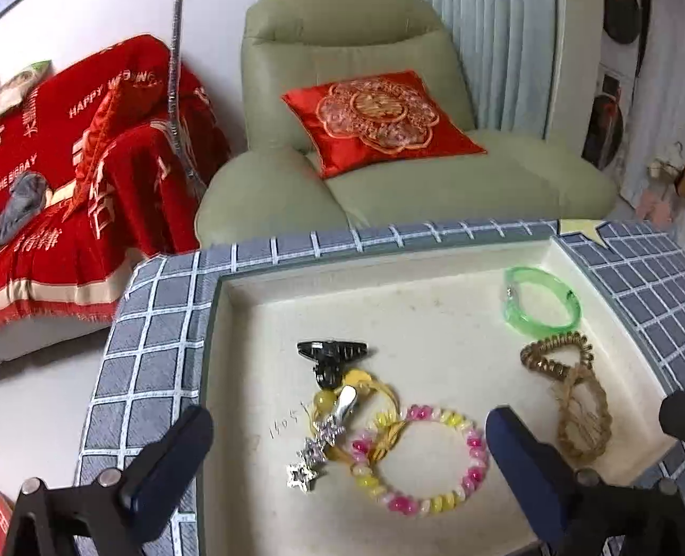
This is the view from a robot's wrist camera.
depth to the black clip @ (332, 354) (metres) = 0.189
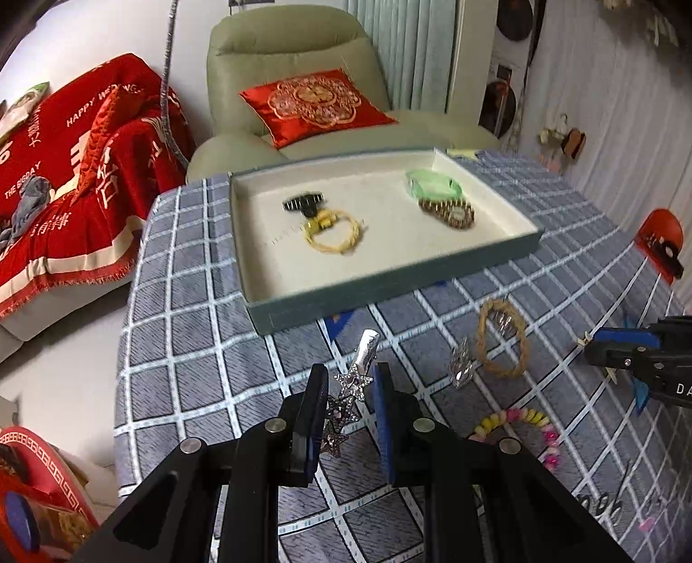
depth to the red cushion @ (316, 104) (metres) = 0.762
